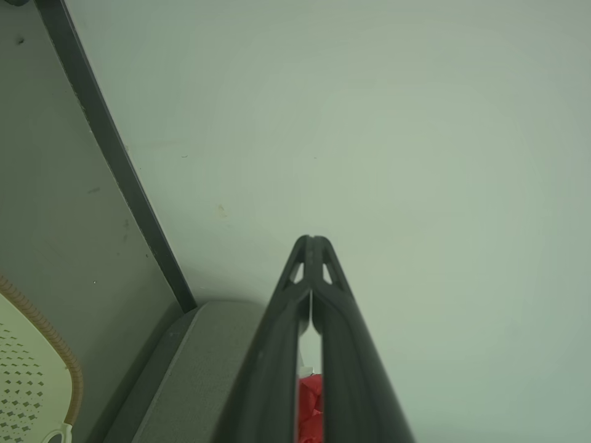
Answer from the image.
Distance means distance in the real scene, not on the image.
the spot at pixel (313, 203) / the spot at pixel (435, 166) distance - 23 centimeters.
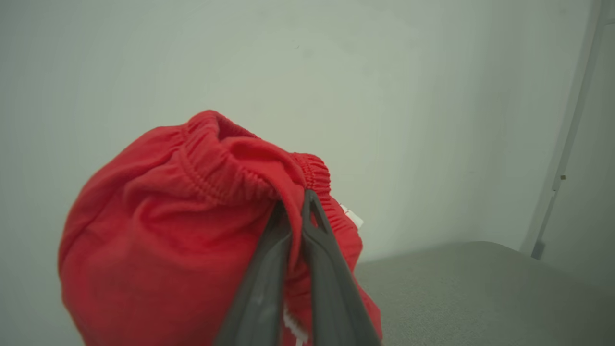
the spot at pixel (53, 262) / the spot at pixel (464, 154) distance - 95 centimeters.
